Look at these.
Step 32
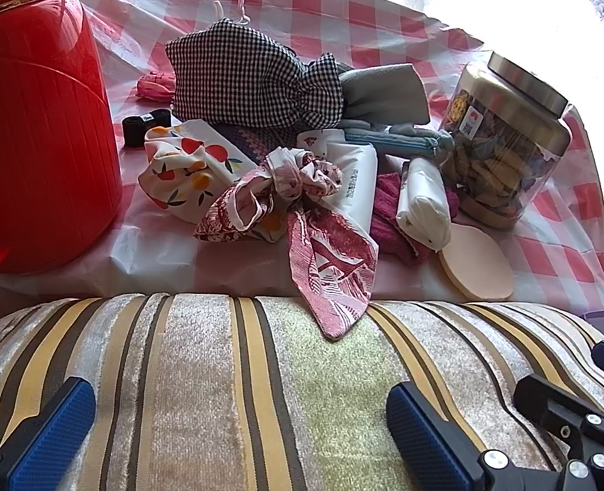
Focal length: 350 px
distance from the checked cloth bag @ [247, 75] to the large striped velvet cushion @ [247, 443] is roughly 26 centimeters
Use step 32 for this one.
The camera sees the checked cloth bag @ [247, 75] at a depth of 26 centimeters.
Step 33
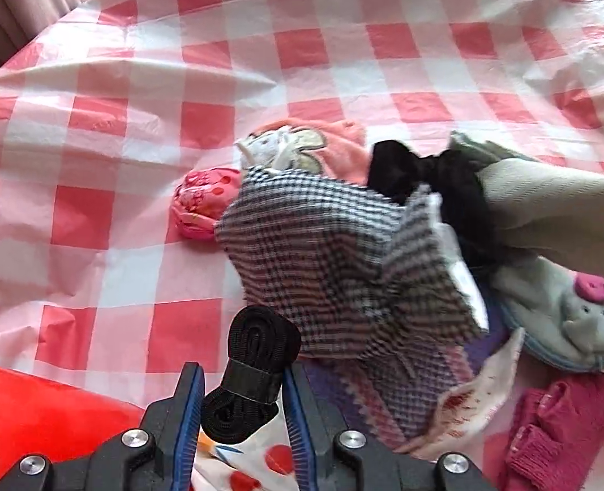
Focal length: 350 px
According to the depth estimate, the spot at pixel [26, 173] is 22 centimeters from the camera.
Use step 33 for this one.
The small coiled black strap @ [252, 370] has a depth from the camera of 10 centimeters.
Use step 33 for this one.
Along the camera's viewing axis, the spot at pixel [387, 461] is 6 centimeters out.
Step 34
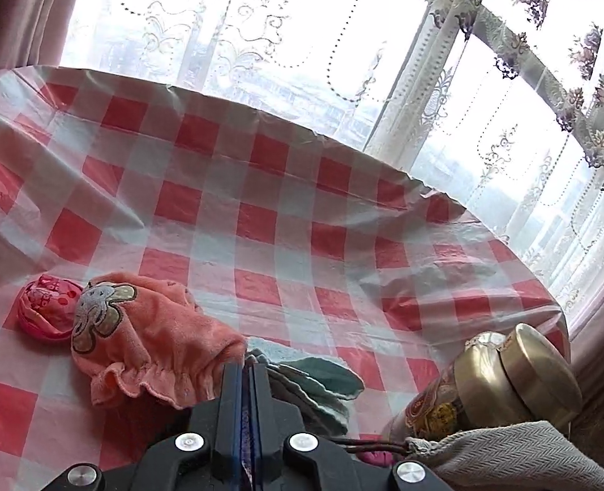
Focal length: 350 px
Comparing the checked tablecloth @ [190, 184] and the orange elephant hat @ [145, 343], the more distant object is the checked tablecloth.
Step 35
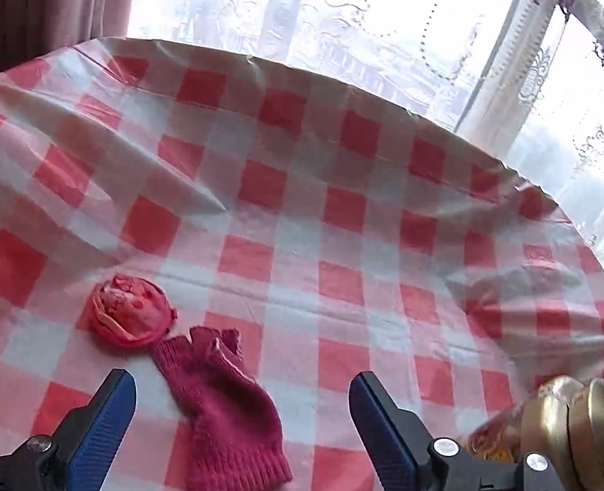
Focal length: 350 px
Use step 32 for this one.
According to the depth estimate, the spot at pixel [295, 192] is 22 centimeters from the camera.
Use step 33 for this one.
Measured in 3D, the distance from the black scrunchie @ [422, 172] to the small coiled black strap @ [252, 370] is 15 centimeters.
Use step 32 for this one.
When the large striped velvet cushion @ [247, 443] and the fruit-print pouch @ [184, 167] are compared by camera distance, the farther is the fruit-print pouch.
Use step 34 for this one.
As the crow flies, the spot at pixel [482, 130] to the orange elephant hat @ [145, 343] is 78 centimeters.
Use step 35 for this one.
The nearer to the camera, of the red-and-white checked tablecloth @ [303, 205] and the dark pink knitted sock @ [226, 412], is the dark pink knitted sock.
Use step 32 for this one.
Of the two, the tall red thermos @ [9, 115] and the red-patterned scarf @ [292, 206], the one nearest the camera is the tall red thermos.
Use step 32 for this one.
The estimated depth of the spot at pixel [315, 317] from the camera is 15 centimeters.
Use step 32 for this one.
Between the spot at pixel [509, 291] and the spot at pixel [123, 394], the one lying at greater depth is the spot at pixel [509, 291].
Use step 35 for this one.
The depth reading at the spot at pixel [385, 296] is 41 centimeters.
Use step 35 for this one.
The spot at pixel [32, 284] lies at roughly 25 centimeters from the camera.
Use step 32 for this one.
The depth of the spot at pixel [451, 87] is 56 centimeters.
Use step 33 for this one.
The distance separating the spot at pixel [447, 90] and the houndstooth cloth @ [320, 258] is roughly 32 centimeters.
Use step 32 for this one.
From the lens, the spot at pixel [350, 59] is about 57 centimeters away.
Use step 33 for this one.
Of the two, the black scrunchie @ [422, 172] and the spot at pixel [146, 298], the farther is the spot at pixel [146, 298].
